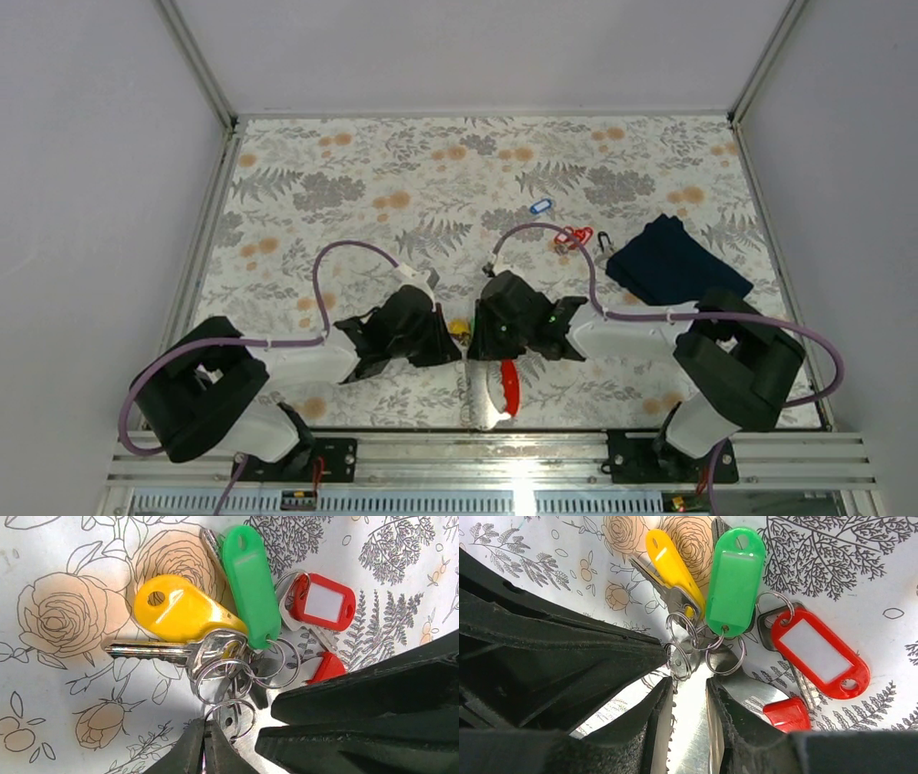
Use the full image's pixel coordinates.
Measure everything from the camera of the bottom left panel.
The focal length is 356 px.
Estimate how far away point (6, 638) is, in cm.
10.1
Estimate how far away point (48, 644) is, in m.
0.108
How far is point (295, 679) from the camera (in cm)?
17.7
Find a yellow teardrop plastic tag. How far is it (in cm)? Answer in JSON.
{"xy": [178, 611], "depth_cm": 11.9}
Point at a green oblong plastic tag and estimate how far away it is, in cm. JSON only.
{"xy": [246, 583], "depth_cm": 13.3}
